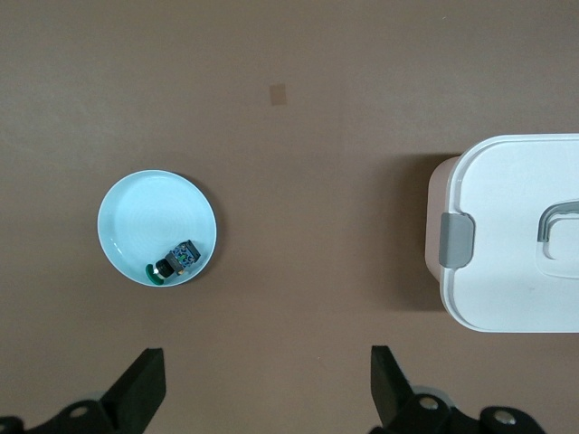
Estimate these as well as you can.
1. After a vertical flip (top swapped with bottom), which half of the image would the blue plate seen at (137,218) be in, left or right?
left
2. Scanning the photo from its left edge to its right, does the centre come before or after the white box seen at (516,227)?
before
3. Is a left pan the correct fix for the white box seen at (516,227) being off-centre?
no
